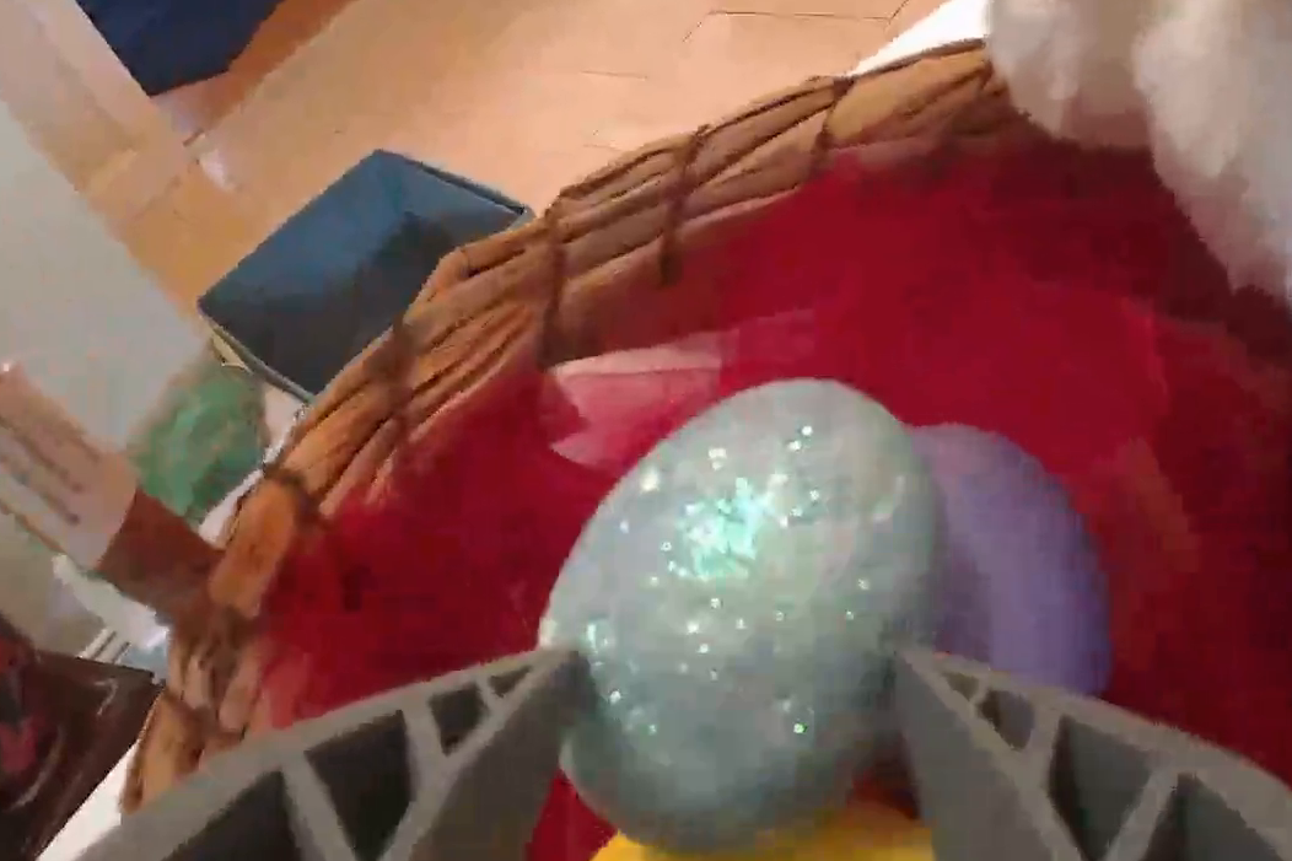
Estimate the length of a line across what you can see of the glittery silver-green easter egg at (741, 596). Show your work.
Real size ≈ 5.3 cm
Opposite edges: (654, 846), (817, 380)
Size in the image = √((817 − 654)² + (846 − 380)²) = 494 px
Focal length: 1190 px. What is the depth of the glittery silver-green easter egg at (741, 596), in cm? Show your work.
Depth = focal length × real size / size in the image = 1190 × 5.3 / 494 = 12.8 cm
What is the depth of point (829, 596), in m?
0.122
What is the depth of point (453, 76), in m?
2.510
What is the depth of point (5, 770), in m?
1.031
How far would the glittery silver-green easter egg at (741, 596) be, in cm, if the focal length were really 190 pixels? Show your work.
Depth = focal length × real size / size in the image = 190 × 5.3 / 494 = 2.0 cm
